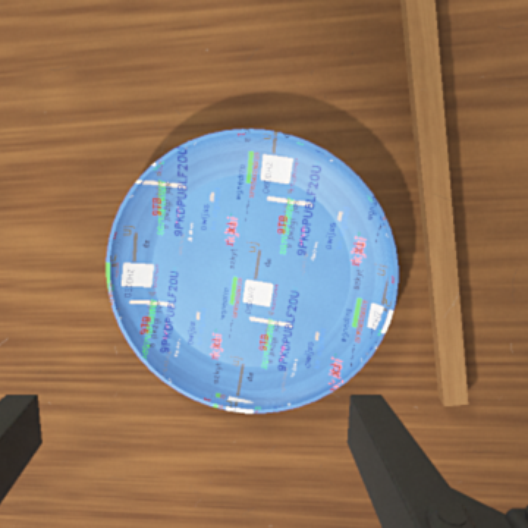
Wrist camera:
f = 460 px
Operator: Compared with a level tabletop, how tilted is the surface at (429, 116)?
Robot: 0°
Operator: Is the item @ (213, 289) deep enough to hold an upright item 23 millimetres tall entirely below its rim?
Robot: no
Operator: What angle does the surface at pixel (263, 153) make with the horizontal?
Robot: 27°
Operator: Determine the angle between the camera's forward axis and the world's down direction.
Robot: 14°
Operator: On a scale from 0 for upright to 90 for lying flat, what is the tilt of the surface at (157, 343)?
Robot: 62°
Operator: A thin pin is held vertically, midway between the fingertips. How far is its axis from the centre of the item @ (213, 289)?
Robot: 4 millimetres
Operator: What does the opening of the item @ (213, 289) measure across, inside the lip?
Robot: 151 millimetres
